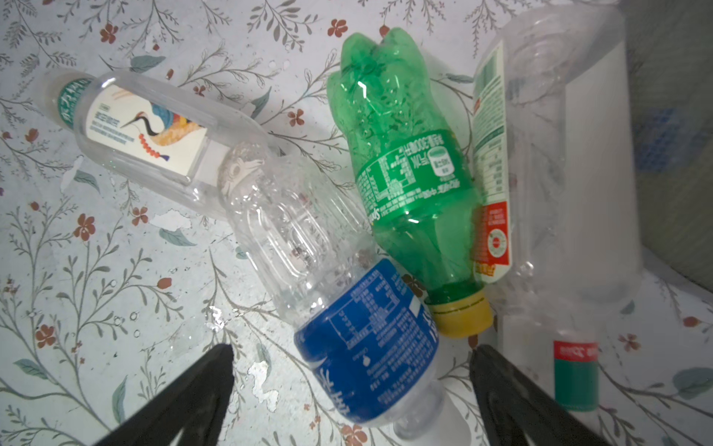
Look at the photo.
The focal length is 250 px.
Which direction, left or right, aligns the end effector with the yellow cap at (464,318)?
right
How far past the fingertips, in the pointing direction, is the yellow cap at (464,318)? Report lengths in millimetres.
25
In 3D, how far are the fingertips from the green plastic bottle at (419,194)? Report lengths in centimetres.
7.1
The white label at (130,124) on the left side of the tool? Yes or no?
yes
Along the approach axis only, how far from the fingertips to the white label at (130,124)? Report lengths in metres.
0.081
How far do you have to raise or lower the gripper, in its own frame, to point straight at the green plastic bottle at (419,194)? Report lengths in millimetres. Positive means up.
45
